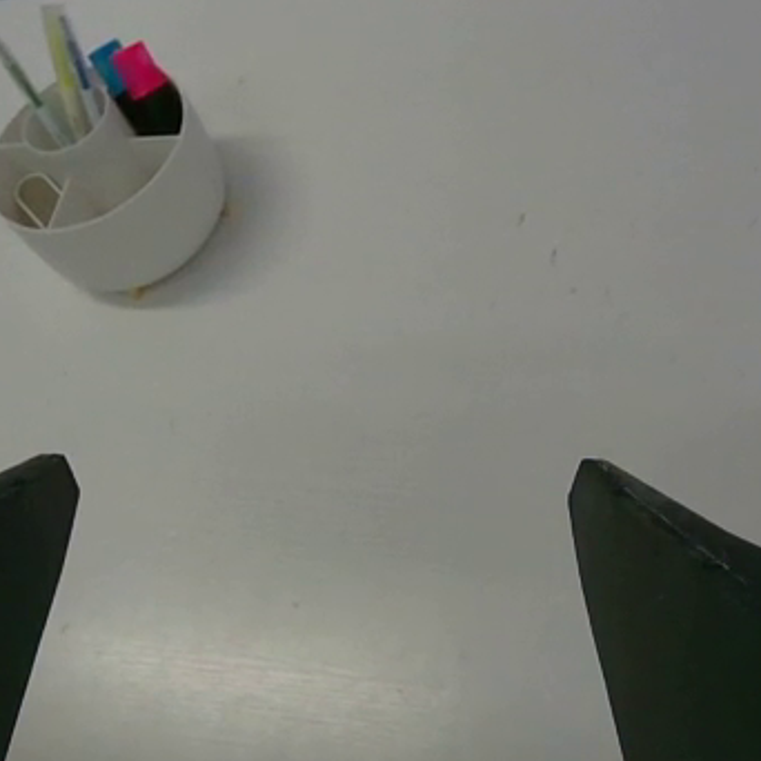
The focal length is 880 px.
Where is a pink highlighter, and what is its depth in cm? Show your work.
Position in the image: (156, 105)
Opposite edges: (137, 42), (159, 133)
Size in the image = sqrt((159 - 137)**2 + (133 - 42)**2) = 94 px
Real size ~ 6.0 cm
Depth = focal length * real size / size in the image = 880 * 6.0 / 94 = 56.2 cm
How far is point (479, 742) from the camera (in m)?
0.44
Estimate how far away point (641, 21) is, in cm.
62.7
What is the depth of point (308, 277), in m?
0.60
